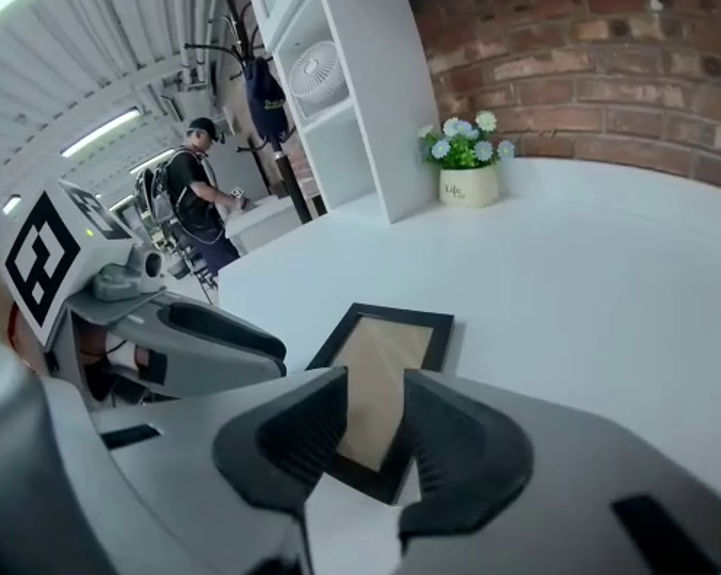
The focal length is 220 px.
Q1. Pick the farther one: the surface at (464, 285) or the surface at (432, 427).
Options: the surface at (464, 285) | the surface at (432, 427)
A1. the surface at (464, 285)

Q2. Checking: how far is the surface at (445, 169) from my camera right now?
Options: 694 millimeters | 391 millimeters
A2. 391 millimeters

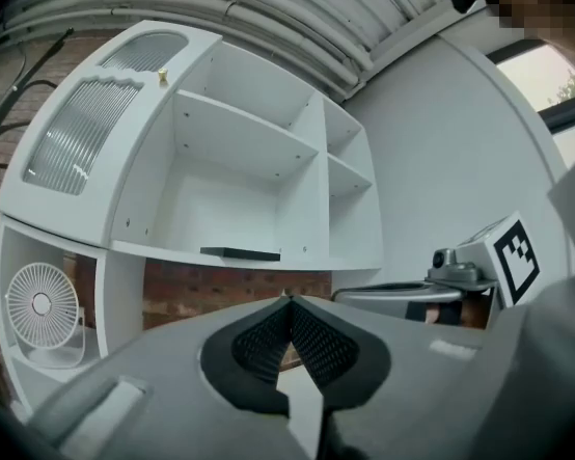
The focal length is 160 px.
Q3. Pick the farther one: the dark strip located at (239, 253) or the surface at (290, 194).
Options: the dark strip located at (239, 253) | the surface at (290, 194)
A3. the surface at (290, 194)

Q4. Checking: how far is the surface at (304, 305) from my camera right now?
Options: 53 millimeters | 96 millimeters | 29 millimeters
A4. 96 millimeters

